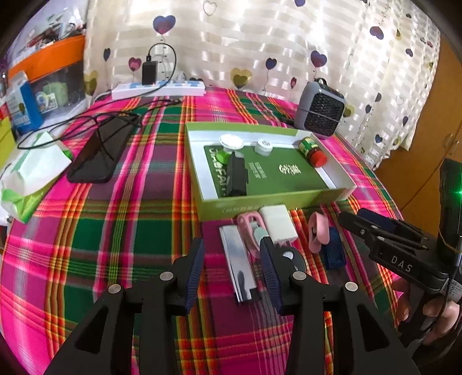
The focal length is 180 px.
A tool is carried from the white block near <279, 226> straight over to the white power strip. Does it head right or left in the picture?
left
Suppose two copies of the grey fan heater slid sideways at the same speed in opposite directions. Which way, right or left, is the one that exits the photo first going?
right
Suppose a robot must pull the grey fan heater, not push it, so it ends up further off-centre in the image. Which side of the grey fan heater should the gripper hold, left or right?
right
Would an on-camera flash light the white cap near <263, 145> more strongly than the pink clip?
no
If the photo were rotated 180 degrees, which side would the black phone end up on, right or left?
right
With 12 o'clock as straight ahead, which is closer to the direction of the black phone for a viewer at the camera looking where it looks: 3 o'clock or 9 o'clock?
9 o'clock
